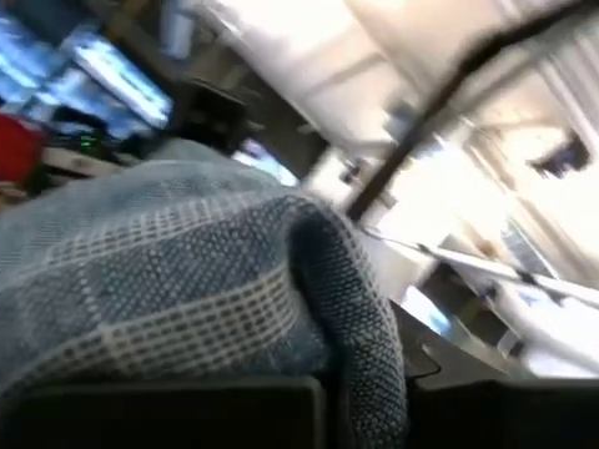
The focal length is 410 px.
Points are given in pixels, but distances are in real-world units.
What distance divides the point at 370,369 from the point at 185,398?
0.036 m

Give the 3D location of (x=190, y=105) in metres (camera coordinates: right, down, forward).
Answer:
(-0.079, -0.086, 0.293)

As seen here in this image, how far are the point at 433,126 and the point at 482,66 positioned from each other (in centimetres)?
13.3

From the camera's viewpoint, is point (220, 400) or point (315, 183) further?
point (315, 183)

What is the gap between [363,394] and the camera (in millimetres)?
62

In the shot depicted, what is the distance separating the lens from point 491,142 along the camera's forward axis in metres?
3.199

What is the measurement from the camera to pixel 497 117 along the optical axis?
2.917m

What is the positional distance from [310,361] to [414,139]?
676mm

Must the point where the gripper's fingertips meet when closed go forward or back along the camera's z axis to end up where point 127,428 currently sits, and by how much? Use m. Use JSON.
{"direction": "back", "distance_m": 0.073}

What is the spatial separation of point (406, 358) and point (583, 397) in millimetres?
31

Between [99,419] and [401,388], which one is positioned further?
[401,388]

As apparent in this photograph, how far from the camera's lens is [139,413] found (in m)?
0.035

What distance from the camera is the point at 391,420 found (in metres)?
0.061

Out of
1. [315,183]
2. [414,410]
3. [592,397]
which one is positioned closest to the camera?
[592,397]

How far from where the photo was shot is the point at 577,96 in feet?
5.585

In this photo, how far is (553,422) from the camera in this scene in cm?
3.5

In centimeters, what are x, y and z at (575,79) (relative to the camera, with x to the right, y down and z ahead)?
(114.2, -60.0, 164.3)

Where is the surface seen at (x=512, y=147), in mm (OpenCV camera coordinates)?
(1612, -581, 3028)

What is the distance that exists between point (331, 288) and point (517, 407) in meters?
0.036

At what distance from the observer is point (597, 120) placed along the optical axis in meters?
1.722

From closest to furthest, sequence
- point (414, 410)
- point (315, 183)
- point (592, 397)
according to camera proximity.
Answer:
point (592, 397) → point (414, 410) → point (315, 183)

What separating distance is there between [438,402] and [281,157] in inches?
179.20

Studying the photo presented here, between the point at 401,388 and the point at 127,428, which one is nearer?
the point at 127,428

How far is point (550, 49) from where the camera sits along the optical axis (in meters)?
0.572

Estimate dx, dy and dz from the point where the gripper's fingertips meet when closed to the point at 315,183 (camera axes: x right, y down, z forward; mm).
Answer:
(166, -475, 4452)

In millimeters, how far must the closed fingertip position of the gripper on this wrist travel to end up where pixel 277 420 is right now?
75
